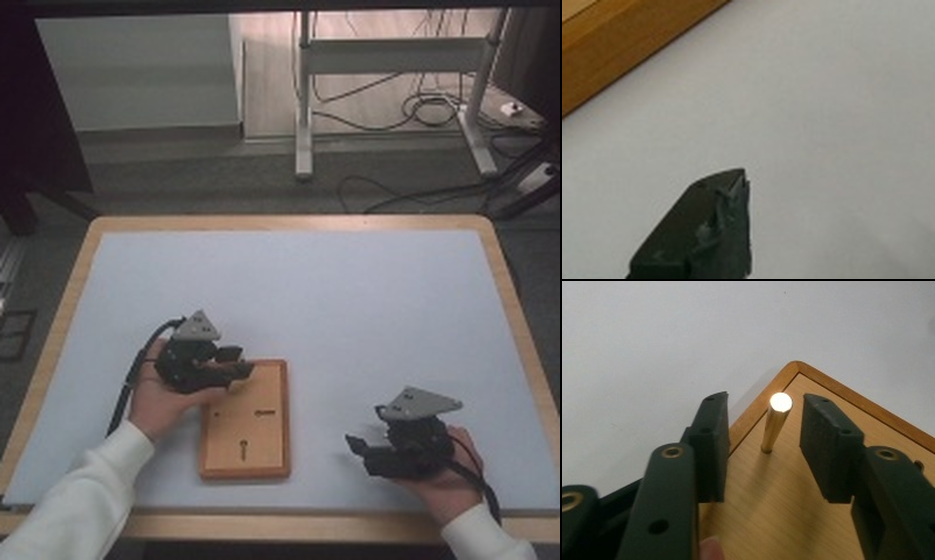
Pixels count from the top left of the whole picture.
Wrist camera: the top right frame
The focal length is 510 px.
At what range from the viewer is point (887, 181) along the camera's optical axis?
0.133m

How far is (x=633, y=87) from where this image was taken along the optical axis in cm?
17.0

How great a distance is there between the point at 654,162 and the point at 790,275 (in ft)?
0.173

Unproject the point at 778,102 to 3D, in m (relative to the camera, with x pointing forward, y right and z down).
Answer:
(0.156, 0.010, -0.011)

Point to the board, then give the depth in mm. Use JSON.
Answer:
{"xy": [584, 12], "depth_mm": 161}

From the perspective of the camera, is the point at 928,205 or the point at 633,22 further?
the point at 633,22

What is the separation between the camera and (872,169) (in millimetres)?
136

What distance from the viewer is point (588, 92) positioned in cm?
16.6

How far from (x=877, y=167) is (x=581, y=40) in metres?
0.090

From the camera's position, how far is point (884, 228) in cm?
12.6

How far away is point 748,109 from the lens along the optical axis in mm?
157

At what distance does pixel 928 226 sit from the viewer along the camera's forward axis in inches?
4.86

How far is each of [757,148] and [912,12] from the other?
7.2 cm

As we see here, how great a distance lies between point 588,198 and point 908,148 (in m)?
0.089

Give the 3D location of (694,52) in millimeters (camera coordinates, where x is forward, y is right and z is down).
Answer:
(175, -16, -28)

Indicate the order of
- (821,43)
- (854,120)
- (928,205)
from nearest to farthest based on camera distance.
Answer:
1. (928,205)
2. (854,120)
3. (821,43)

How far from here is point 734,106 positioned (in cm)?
15.8
